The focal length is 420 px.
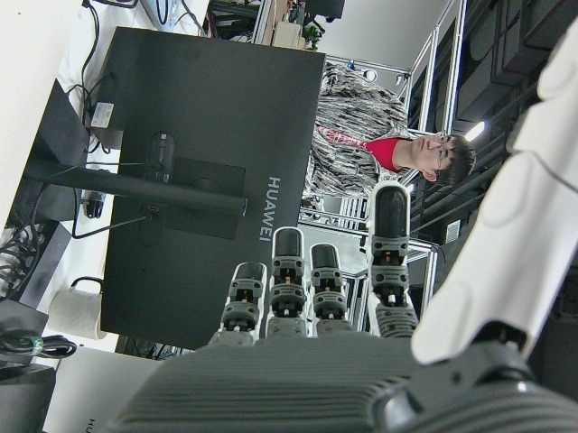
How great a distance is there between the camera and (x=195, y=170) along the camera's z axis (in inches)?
27.38

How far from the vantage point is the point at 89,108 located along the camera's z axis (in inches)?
29.82

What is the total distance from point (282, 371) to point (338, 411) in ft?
0.053

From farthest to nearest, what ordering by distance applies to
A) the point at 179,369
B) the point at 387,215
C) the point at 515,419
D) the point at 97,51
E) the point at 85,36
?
1. the point at 97,51
2. the point at 85,36
3. the point at 387,215
4. the point at 179,369
5. the point at 515,419

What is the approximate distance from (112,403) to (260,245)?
0.437m

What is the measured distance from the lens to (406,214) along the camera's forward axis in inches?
8.23

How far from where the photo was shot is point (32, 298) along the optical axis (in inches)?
26.55

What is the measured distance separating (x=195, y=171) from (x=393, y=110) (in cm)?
123.7

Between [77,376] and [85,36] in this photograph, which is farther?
[77,376]

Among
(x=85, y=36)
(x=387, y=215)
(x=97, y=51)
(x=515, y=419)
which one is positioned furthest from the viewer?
(x=97, y=51)

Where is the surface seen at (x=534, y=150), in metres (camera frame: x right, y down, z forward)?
(0.052, -0.015, 0.089)

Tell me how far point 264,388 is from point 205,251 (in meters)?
0.618

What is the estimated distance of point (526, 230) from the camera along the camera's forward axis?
0.087m

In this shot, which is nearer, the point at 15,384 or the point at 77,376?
the point at 15,384

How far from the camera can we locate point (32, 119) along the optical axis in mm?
502

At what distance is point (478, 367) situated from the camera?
81 millimetres

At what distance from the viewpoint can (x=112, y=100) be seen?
764 millimetres

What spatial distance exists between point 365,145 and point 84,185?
1250 millimetres

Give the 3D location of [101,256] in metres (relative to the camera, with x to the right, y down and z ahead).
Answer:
(-0.419, 0.083, 0.929)

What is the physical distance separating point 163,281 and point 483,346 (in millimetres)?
685

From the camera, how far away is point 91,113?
0.760 m

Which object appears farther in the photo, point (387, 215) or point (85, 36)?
point (85, 36)

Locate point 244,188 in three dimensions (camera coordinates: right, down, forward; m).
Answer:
(-0.075, -0.050, 0.688)
